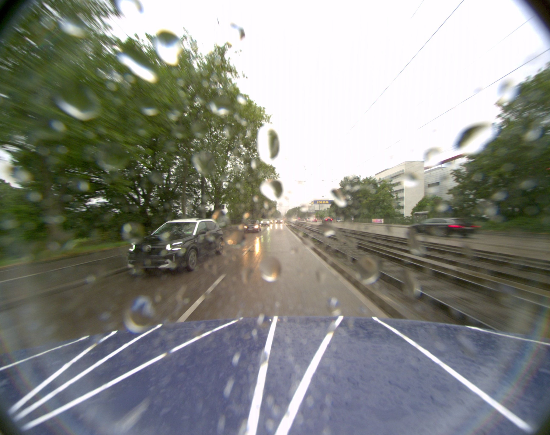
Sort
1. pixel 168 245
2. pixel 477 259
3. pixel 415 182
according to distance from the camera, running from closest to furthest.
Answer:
pixel 168 245
pixel 477 259
pixel 415 182

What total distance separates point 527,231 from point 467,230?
10513mm

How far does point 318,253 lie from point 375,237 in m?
9.46

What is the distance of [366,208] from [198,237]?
5839 cm

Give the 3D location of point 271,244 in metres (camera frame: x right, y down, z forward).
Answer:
(-0.26, 1.57, 12.28)

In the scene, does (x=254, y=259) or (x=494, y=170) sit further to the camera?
(x=494, y=170)

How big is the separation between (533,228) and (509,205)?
132 inches

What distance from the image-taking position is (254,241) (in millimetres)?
13817

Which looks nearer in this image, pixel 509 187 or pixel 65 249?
pixel 65 249

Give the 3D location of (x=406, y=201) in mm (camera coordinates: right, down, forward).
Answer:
(53442, -7461, 78884)

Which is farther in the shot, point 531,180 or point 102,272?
point 531,180

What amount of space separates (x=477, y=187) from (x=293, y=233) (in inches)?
892

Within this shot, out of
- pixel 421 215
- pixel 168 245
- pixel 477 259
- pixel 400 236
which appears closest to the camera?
pixel 168 245

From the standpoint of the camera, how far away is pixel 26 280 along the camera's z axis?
5186mm

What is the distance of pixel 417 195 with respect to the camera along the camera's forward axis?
78.6 meters

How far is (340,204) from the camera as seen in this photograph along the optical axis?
215 ft

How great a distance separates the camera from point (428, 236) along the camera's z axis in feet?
51.6

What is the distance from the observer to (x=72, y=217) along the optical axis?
17326 mm

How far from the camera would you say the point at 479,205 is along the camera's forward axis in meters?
25.4

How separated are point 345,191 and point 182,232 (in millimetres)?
63311

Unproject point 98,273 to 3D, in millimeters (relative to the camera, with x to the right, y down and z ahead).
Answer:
(-5460, 1645, 5930)

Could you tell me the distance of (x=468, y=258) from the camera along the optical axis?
314 inches

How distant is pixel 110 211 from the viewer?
18.8m
